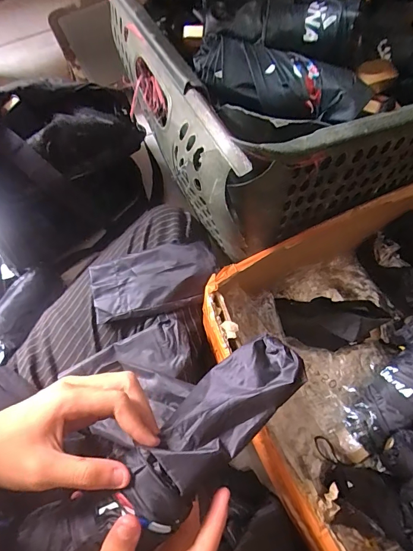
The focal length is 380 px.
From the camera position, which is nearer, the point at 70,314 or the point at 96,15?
the point at 70,314

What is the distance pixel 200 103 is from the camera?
33.1cm

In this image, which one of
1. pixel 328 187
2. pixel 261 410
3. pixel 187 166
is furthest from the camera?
pixel 328 187

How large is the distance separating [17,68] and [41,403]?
0.883 metres

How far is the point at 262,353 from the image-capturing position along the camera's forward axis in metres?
0.353

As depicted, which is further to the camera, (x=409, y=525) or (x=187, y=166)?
(x=409, y=525)

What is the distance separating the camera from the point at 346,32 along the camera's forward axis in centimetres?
32.5

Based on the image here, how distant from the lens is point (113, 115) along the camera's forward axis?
0.548m

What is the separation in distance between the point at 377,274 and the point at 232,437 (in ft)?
1.244

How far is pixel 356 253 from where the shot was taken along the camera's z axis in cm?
59.3

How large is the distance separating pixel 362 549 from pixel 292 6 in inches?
23.76

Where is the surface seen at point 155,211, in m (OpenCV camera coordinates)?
(-0.072, -0.091, 0.537)

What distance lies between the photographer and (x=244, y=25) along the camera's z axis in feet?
1.105

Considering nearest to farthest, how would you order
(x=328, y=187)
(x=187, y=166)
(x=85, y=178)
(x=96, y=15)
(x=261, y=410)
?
(x=261, y=410) → (x=187, y=166) → (x=328, y=187) → (x=85, y=178) → (x=96, y=15)

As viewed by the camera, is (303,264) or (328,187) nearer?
(328,187)

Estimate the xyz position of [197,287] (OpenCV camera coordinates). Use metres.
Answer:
(-0.011, 0.015, 0.474)

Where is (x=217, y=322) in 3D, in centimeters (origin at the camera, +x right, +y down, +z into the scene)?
(1.1, 5.0, 40.0)

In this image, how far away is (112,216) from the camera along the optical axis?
630 millimetres

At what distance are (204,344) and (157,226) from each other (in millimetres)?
172

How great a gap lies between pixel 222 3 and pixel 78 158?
9.99 inches

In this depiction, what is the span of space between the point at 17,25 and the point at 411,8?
0.870m

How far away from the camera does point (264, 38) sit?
33.8cm

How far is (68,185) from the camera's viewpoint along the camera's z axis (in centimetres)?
50.5
